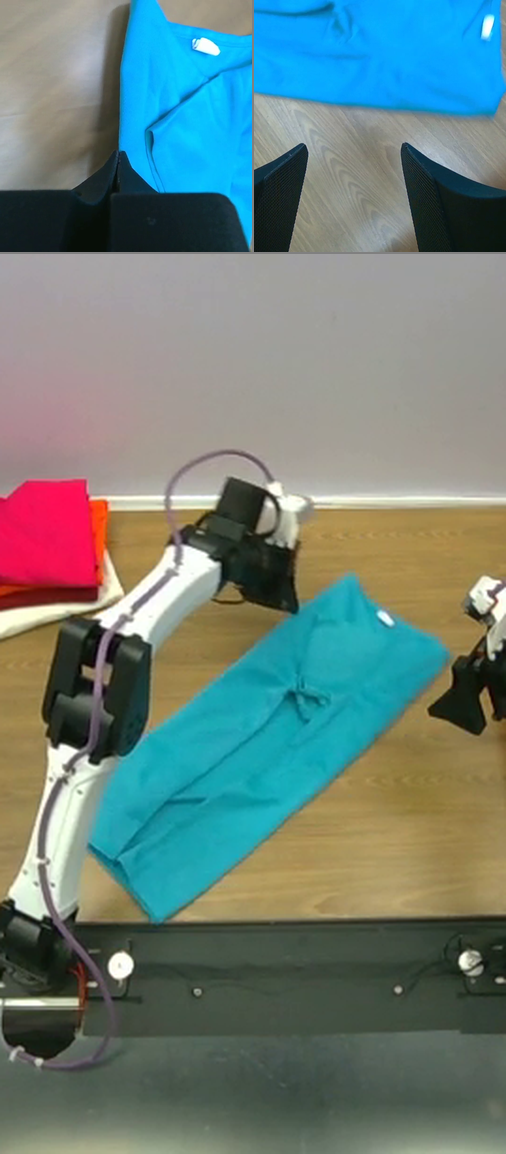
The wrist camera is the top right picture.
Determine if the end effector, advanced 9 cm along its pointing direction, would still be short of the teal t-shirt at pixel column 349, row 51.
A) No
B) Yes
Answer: B
